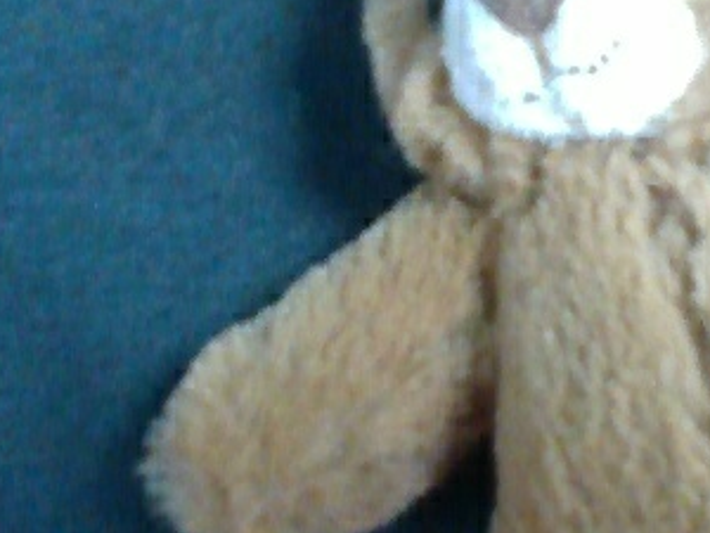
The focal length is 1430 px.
Q: From the camera's point of view, is the surface at (412,41) or the surface at (55,138) farther away?
A: the surface at (55,138)
Q: From the camera's point of view, is the surface at (564,408) or the surface at (282,133) farther away?
A: the surface at (282,133)
Q: From the camera's point of view, is the surface at (178,181) or the surface at (519,278) farther away?
A: the surface at (178,181)
Q: Distance between the surface at (564,408) and the surface at (412,41) please
Use cm.
A: 4.2 cm
Q: Compute the depth of the surface at (81,240) in camera coordinates. Use cm.
A: 18.1 cm
Q: The surface at (55,138) from the surface at (282,133), distance in cm?
A: 2.7 cm
